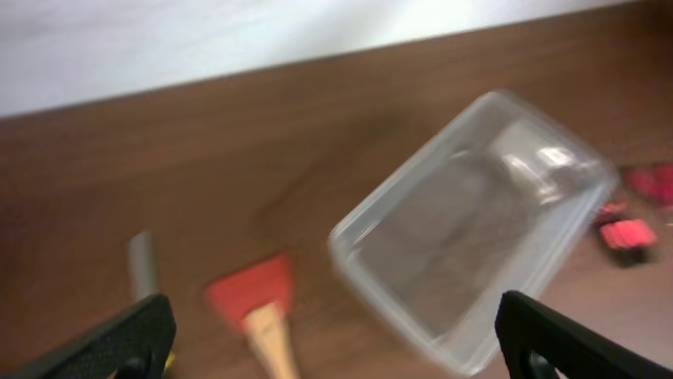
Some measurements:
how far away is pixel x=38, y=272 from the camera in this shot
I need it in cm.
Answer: 40.0cm.
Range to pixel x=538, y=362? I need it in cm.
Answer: That's 8.2cm.
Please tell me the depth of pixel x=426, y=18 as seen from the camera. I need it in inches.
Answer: 23.9in or so.
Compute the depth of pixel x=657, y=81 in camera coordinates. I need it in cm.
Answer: It's roughly 63.0cm from the lens.
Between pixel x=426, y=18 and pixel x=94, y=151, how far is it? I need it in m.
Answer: Roughly 0.577m in a straight line.
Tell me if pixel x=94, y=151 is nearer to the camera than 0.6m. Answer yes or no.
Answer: yes
